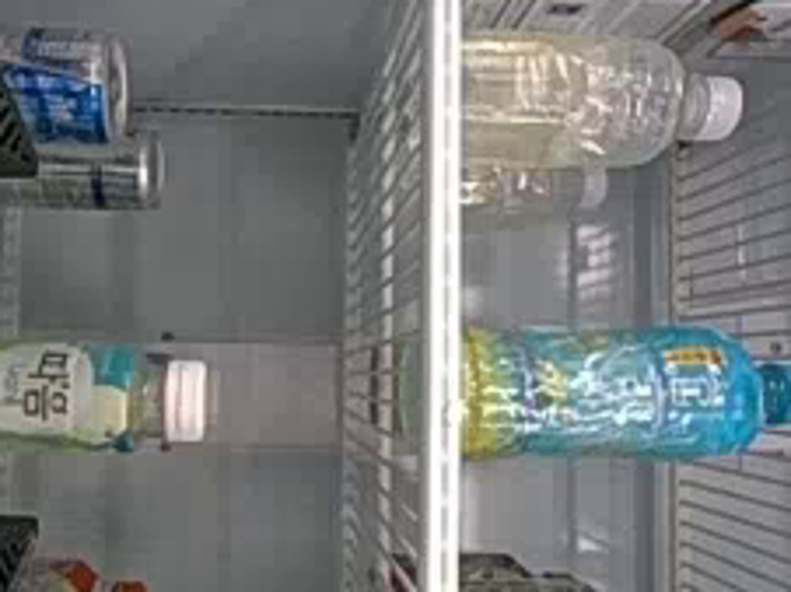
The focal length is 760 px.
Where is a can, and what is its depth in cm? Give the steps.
Pixel: (61, 64)
Edge pixels: (57, 29), (57, 141)
Apparent size = 141 - 29 = 112 px
Physical size: about 5.1 cm
Depth = focal length * physical size / apparent size = 760 * 5.1 / 112 = 34.6 cm
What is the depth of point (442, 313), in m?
0.299
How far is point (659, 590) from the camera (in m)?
0.657
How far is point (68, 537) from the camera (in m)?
0.640
